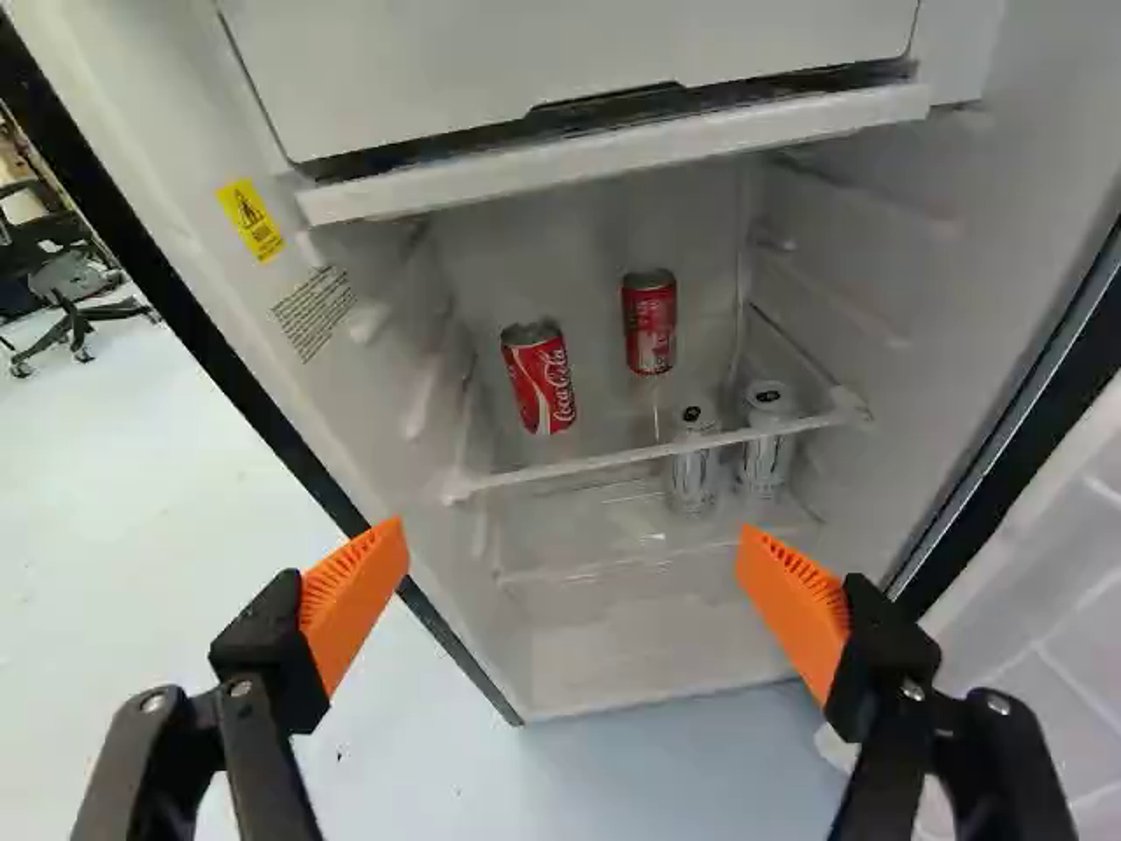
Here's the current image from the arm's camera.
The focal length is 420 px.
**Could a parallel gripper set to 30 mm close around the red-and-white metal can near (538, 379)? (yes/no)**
no

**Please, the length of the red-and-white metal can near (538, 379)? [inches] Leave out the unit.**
4.3

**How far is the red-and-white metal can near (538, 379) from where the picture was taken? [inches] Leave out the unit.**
15.1

